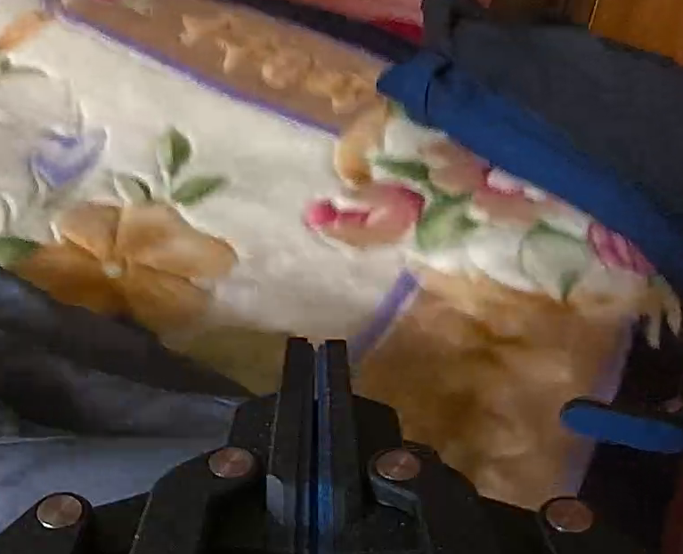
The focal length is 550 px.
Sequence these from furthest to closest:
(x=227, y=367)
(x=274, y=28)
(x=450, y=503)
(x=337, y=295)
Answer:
(x=274, y=28), (x=337, y=295), (x=227, y=367), (x=450, y=503)

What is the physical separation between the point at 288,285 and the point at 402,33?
1.417 ft

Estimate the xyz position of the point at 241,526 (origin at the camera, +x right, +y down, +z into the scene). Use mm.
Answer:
(-14, 37, 75)

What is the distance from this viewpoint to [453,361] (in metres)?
0.344

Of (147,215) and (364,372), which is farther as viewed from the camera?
(147,215)

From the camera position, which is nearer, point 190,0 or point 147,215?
point 147,215

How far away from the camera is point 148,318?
0.348 metres

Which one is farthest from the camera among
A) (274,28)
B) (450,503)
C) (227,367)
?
(274,28)

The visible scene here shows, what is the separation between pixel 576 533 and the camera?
0.068 m

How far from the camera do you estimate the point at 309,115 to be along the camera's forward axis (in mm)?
510

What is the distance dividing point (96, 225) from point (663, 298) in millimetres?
455

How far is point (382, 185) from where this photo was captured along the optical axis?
45.0cm

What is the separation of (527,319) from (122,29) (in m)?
0.541

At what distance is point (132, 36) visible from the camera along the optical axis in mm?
560

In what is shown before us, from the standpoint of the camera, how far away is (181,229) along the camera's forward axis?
41.3cm

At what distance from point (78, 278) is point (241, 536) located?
1.113ft

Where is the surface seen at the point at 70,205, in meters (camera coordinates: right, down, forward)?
(-0.226, -0.056, 0.418)

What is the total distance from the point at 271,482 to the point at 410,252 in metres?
0.334

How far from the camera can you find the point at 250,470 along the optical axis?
0.081 meters

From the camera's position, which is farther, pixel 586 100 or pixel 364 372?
pixel 586 100

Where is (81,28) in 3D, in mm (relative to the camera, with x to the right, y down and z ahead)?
(-316, -297, 563)

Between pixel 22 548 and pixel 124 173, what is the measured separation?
0.443 m

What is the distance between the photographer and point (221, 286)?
0.380 m
